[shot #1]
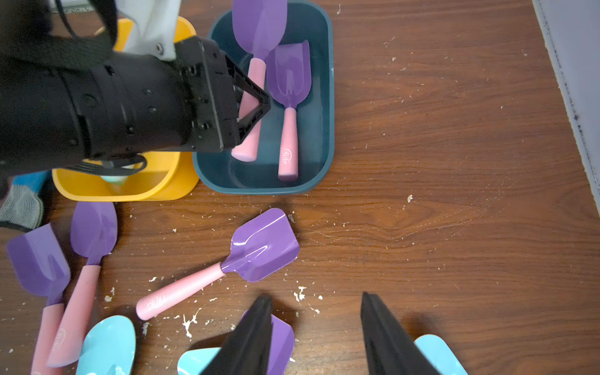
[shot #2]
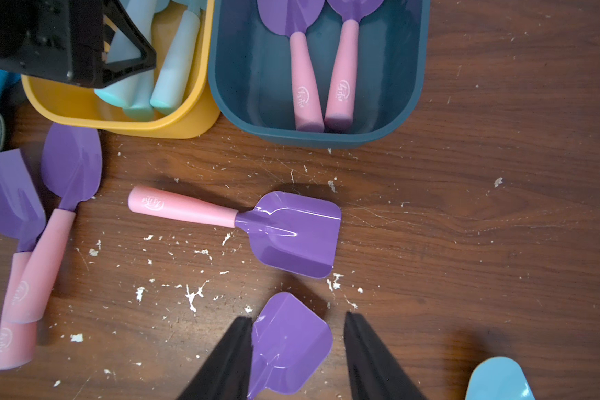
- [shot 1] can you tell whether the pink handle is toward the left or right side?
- left
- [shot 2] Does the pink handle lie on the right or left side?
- left
